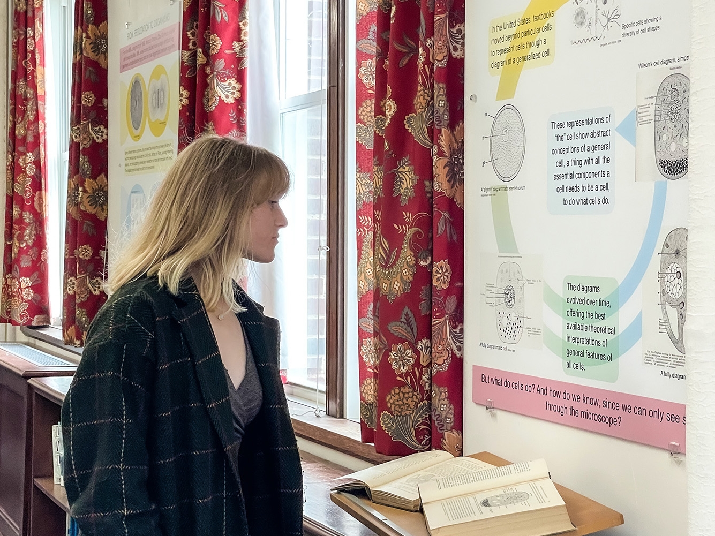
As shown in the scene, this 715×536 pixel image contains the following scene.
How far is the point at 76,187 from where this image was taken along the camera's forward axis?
3.56m

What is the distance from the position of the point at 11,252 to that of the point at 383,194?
10.4 feet

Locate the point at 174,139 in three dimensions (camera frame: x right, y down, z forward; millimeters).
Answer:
(-687, -483, 2992)

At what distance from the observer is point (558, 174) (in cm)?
153

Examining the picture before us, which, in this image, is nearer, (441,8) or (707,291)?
(707,291)

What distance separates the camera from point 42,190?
4167 millimetres

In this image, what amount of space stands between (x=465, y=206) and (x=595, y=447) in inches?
23.1

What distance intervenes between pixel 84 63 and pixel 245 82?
1.26 meters

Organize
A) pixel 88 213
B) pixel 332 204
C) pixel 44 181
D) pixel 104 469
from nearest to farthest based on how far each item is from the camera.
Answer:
pixel 104 469, pixel 332 204, pixel 88 213, pixel 44 181

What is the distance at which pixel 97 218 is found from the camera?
3547 mm

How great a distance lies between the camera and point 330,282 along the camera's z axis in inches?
95.8

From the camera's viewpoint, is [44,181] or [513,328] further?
[44,181]

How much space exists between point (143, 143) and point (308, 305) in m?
1.14

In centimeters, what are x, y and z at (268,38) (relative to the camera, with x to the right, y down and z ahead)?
(-30, -77, 268)

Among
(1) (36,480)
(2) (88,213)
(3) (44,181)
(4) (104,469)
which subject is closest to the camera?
(4) (104,469)

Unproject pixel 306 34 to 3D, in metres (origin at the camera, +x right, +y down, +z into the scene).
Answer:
(-0.17, -0.77, 2.61)

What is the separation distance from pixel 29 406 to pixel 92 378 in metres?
1.80

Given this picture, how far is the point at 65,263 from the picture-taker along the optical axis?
3.63 m

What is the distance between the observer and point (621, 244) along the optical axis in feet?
4.62

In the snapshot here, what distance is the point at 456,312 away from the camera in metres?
1.75

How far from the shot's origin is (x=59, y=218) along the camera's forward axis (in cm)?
444

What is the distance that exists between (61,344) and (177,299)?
9.01 feet
